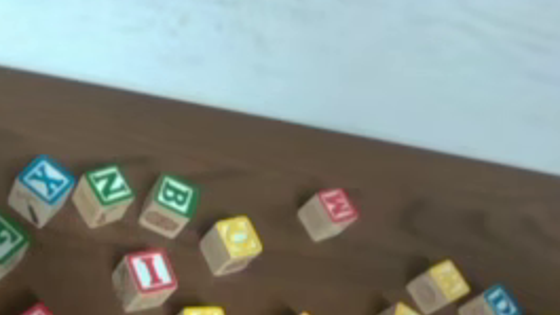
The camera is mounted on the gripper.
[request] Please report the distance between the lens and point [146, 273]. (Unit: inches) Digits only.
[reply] 17
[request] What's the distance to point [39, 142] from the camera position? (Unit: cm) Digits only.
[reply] 49
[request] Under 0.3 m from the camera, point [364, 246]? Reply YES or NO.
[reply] NO.
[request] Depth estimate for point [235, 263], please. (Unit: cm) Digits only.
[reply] 49
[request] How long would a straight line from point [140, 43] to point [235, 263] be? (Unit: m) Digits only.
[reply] 0.19
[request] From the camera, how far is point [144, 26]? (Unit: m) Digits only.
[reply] 0.52
